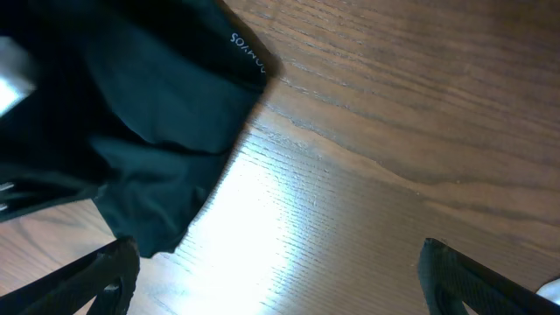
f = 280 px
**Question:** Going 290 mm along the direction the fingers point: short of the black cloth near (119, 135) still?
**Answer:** no

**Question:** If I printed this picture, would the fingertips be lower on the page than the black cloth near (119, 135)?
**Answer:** Yes.

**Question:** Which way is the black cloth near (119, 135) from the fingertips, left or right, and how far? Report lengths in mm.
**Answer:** It comes to 149 mm to the left.

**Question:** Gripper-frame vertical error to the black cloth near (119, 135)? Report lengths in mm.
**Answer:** Move 20 mm down.

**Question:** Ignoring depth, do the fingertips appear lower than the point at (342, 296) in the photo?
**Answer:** No.

